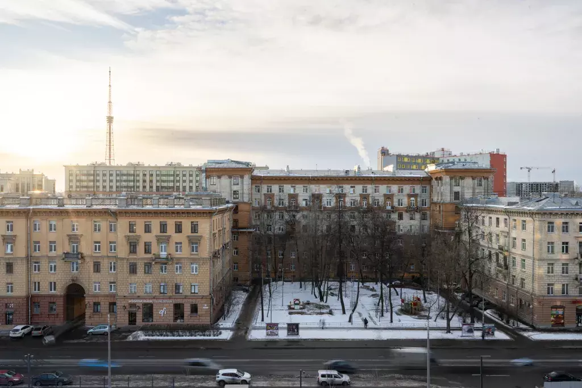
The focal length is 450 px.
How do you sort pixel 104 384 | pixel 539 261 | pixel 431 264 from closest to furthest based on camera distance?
pixel 104 384 → pixel 539 261 → pixel 431 264

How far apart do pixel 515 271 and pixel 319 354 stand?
29276mm

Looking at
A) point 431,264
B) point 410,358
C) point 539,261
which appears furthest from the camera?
point 431,264

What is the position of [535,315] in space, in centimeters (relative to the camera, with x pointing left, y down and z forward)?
(-2782, 1386, 5097)

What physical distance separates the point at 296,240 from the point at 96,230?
3560 cm

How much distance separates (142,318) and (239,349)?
13680mm

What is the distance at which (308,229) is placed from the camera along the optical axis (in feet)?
242

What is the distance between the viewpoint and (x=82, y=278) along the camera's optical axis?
171 feet

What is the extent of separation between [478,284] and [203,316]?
4090 cm

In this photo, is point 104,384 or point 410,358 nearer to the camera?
point 104,384

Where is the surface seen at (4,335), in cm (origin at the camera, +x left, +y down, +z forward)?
(3160, 1563, 4938)

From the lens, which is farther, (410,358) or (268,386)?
(410,358)

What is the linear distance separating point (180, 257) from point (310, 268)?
28.1 meters

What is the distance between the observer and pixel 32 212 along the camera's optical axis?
171ft

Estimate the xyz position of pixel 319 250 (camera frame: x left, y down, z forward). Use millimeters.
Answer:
(-4581, 9071, 71375)

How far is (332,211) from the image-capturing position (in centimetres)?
7956

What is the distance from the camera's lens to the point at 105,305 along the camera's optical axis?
5172cm

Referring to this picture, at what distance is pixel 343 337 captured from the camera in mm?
47719

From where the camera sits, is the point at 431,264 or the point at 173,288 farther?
the point at 431,264

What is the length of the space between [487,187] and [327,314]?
39.7 metres

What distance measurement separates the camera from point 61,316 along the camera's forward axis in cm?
5212

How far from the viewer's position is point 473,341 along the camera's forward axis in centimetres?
4666

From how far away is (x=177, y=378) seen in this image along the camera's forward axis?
36.7 meters
